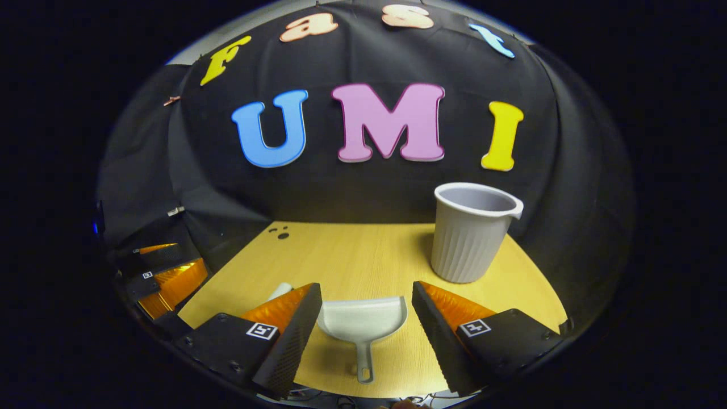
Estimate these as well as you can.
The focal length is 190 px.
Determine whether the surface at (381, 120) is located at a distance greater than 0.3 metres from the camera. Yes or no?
yes
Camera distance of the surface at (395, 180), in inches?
23.8 inches
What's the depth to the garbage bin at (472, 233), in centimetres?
33.5 centimetres
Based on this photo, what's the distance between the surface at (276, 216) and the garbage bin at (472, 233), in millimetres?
736 millimetres
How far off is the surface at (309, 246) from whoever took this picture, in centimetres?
64.6 centimetres
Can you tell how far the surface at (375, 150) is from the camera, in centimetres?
54.6 centimetres
